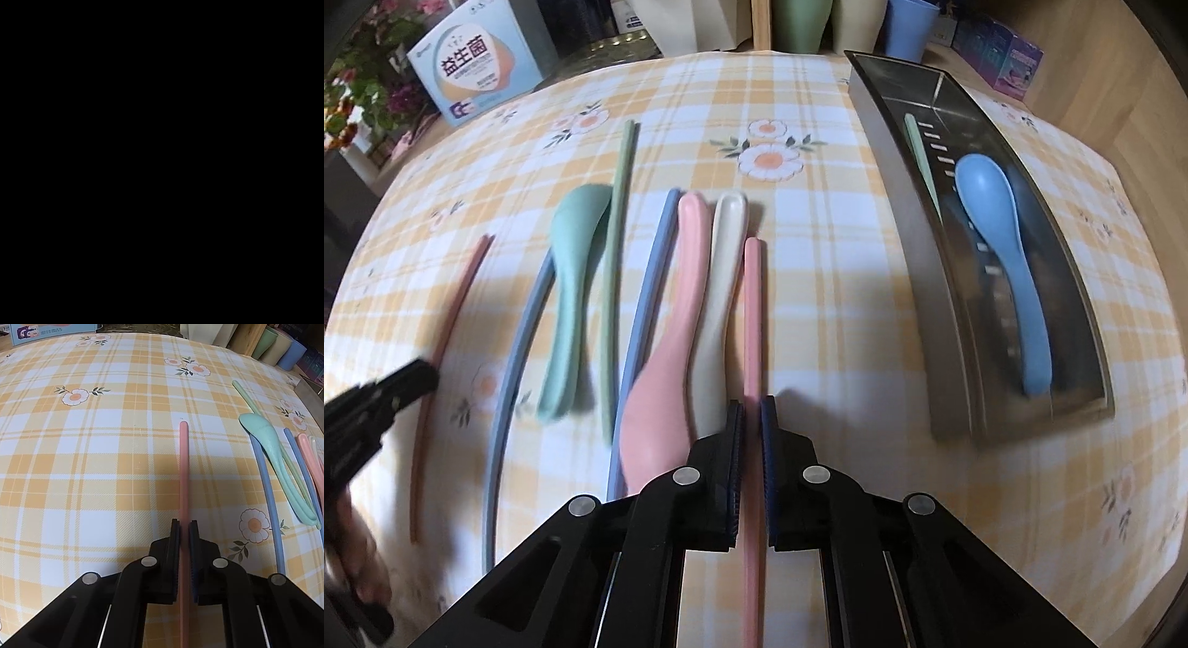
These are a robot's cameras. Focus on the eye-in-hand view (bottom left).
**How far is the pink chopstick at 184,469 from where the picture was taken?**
0.154 m

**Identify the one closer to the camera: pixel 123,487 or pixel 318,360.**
Pixel 123,487

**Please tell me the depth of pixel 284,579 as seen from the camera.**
0.059 m

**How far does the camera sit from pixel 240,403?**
0.214 m

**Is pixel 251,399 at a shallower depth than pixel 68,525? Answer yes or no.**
No

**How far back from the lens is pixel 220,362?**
0.266 m

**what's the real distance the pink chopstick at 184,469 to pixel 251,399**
0.167 m

